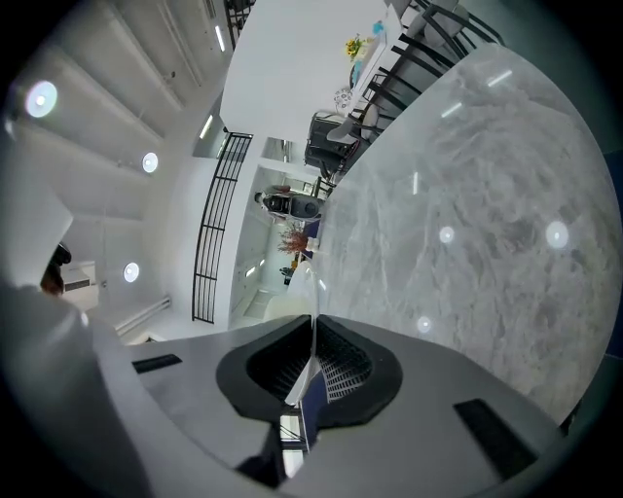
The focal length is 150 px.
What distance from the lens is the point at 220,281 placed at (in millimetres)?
3665

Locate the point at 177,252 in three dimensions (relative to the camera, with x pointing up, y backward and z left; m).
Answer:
(-0.247, -3.521, 4.078)

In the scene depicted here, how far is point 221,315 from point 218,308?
0.23 metres

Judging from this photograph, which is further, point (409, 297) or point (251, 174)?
point (251, 174)

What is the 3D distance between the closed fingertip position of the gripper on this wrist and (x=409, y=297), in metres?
0.19

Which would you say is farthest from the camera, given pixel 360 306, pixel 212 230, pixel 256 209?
pixel 256 209

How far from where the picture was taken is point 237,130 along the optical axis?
3567 mm

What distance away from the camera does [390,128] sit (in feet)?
1.05

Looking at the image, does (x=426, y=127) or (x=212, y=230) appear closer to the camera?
(x=426, y=127)

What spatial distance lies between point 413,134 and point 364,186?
22.3cm

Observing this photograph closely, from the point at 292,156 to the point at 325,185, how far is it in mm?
3221

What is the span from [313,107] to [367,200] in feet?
10.98

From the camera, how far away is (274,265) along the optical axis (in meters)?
6.87

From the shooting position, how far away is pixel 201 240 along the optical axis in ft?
12.09

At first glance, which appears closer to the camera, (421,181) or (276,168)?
(421,181)

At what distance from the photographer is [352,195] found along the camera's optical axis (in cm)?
54.2

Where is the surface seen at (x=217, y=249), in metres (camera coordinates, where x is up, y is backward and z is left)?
(-0.150, -3.789, 2.728)

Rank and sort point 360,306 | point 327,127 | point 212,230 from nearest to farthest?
point 360,306 → point 327,127 → point 212,230

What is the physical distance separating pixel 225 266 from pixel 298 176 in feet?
11.06

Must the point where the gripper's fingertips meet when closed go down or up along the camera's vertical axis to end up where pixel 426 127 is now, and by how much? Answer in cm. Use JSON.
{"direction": "up", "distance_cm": 27.5}

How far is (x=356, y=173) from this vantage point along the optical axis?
0.54 meters

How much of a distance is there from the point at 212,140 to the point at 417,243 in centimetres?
631.5

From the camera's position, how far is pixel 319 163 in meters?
3.41

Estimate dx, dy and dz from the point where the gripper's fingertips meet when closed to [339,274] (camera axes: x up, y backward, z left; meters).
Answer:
(-0.057, -0.410, -0.101)

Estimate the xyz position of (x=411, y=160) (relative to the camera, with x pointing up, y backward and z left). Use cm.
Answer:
(16.7, -24.0, -19.7)

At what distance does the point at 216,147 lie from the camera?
3938 mm

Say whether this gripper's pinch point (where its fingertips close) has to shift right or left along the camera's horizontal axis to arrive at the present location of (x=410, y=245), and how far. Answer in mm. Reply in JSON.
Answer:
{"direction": "right", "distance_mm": 172}
